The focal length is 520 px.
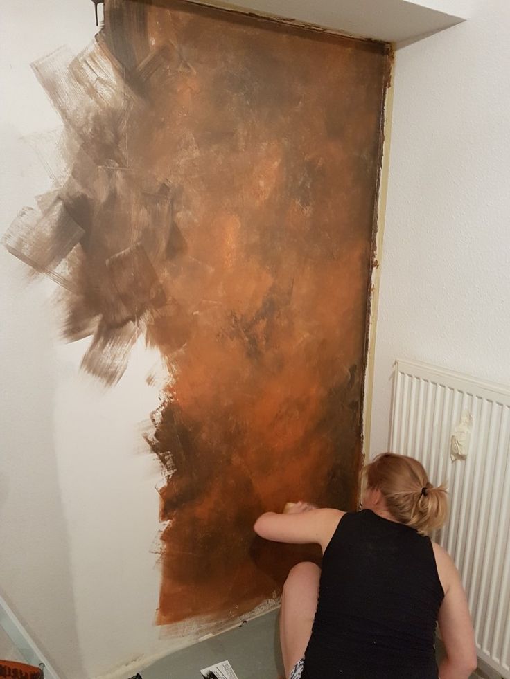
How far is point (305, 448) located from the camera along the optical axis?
1.81m

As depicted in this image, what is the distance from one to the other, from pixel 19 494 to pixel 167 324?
1.92ft

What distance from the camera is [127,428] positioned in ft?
4.82

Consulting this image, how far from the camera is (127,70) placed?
129 cm

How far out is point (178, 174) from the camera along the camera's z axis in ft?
4.62

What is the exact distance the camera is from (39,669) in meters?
1.23

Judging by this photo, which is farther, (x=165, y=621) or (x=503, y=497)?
(x=165, y=621)

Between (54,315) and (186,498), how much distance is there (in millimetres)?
688

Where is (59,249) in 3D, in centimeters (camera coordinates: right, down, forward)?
(-48, -22, 128)

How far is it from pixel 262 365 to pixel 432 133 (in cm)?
87

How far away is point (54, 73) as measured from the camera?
121cm

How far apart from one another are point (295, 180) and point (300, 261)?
25 centimetres

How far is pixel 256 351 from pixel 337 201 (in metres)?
0.56

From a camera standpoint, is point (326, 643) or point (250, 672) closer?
point (326, 643)

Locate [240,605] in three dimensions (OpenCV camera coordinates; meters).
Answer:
(-0.05, 0.92, 1.81)

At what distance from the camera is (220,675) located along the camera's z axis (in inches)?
63.5

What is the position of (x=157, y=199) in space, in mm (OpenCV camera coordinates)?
(-260, -373, 1394)

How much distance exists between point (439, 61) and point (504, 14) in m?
0.22

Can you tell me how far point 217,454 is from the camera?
163 centimetres

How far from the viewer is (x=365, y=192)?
5.76 ft
